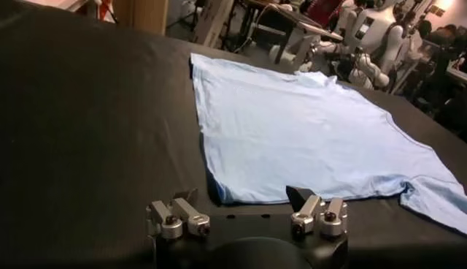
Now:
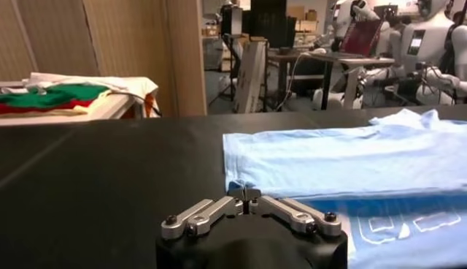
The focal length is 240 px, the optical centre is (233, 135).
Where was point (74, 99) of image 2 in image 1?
out of view
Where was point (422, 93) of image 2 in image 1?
[352, 74]
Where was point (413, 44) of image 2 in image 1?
[361, 29]
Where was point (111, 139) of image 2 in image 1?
[74, 32]
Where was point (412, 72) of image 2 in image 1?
[350, 54]
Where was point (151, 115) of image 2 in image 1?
[105, 18]
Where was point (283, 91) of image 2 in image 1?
[244, 36]
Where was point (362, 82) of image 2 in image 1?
[313, 50]
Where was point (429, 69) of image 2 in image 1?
[363, 55]
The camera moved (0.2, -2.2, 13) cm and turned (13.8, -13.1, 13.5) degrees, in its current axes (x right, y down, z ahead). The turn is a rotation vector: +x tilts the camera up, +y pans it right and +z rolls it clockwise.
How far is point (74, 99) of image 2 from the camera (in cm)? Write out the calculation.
Same point in image 1: out of view, so can't triangulate
Depth by eye: about 59.7 cm
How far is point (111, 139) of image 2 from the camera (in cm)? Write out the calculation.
Same point in image 1: (74, 32)
Lens distortion: small
Without the rotation = (74, 32) rotated by (-13.8, 13.1, -13.5) degrees = (139, 129)
Shift in x = 139 - 111 = 28 px
Pixels from centre = 139 - 233 = -94 px
Depth = (focal length * move right - pixels from centre * move ahead) / shift = (240 * 0.2 - (-94) * 13) / 28 = (48 - (-1222)) / 28 = 1270 / 28 = 45.4 cm
